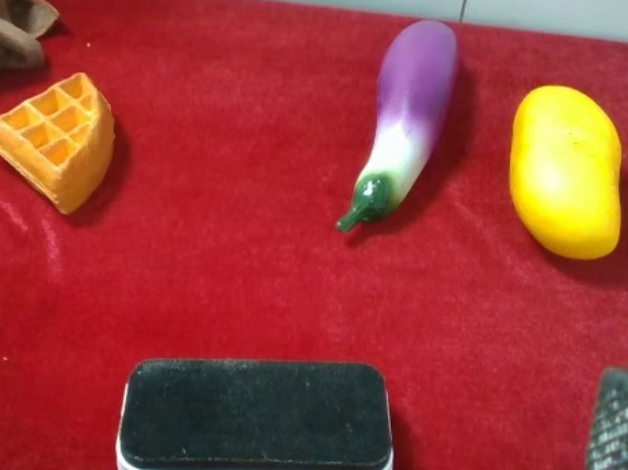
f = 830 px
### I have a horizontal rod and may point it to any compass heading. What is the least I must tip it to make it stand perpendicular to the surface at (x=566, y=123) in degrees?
About 85 degrees

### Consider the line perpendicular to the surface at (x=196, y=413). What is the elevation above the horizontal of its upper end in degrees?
About 88 degrees

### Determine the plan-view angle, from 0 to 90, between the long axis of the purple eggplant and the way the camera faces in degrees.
About 10 degrees

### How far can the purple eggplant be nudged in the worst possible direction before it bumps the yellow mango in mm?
About 40 mm

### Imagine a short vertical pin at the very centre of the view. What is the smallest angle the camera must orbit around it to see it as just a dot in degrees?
About 41 degrees

